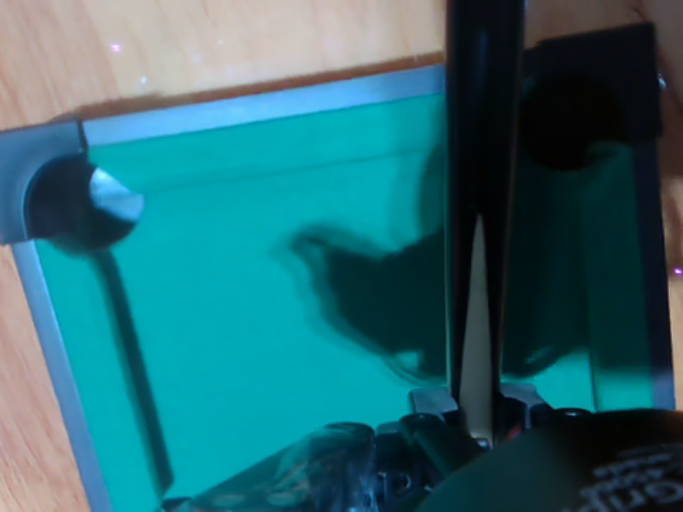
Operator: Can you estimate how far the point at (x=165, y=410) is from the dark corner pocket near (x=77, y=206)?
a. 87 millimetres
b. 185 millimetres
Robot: a.
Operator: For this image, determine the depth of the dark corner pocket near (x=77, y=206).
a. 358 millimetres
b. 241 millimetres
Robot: b.
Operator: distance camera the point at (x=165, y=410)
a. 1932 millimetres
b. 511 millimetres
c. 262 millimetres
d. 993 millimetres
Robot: c.
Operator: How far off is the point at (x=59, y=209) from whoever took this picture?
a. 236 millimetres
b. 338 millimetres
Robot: a.
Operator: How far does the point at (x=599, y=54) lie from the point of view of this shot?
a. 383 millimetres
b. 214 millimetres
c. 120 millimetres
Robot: b.
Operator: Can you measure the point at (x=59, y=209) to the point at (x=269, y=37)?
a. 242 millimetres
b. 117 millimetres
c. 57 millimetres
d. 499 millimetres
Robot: b.
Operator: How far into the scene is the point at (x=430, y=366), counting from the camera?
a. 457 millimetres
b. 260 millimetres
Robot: b.
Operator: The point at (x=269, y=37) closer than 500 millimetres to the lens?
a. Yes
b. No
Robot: a.
